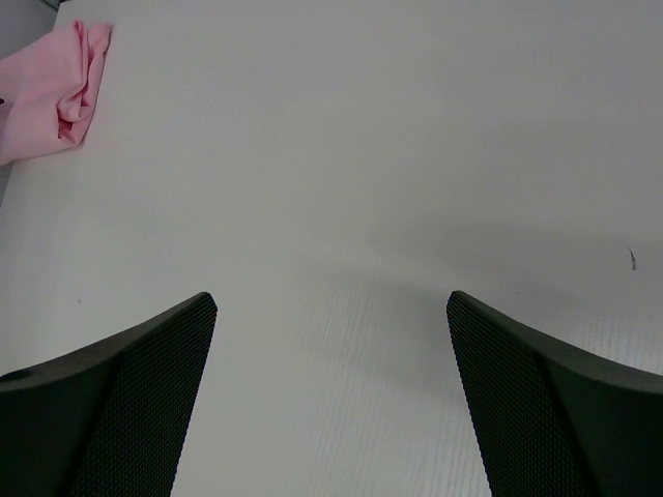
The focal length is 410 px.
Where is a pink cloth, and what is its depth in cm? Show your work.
Location: (52, 78)
Opposite edges: (55, 30), (55, 151)
Size in the image = 151 − 30 = 121 px
Physical size ≈ 17.5 cm
Distance = focal length × physical size ÷ size in the image = 410 × 17.5 ÷ 121 = 59.3 cm
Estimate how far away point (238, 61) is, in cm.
44.4
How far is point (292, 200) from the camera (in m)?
0.377
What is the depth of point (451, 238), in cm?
30.6
